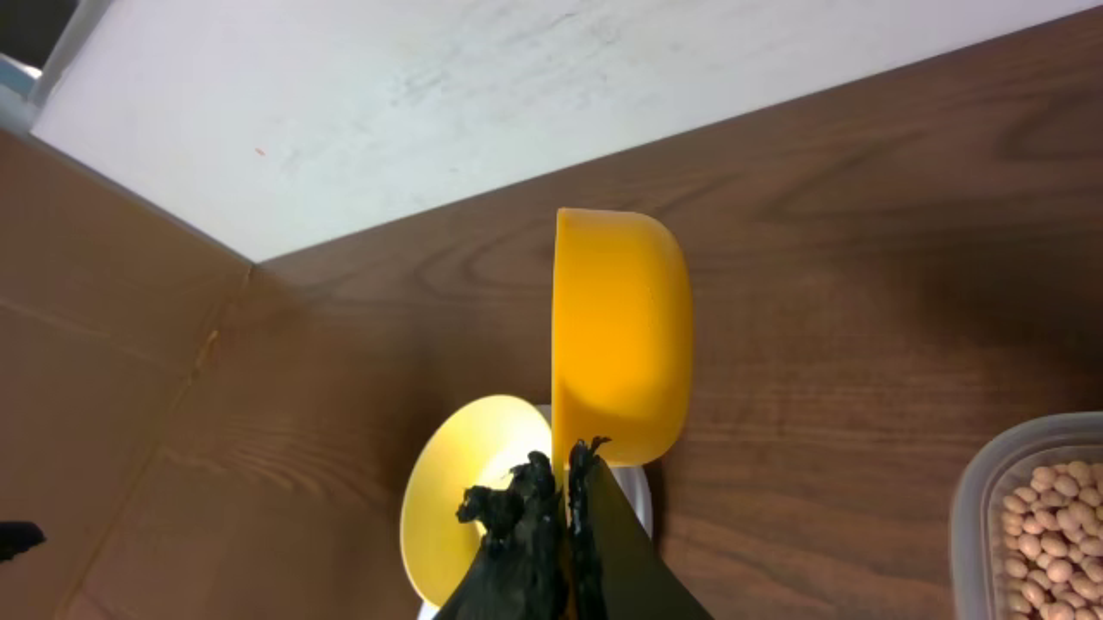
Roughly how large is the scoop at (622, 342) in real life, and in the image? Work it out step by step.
Physical span ≈ 5.5 cm
Endpoints: (620, 465), (625, 212)
Span in pixels = √((625 − 620)² + (465 − 212)²) = 253 px
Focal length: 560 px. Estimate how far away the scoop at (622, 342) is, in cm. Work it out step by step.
Distance from the camera = focal length × physical span ÷ span in pixels = 560 × 5.5 ÷ 253 = 12.2 cm
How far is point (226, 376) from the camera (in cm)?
85.2
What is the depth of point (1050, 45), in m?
0.332
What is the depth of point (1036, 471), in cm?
19.4
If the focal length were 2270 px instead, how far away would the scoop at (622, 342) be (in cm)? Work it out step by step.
Distance from the camera = focal length × physical span ÷ span in pixels = 2270 × 5.5 ÷ 253 = 49.3 cm
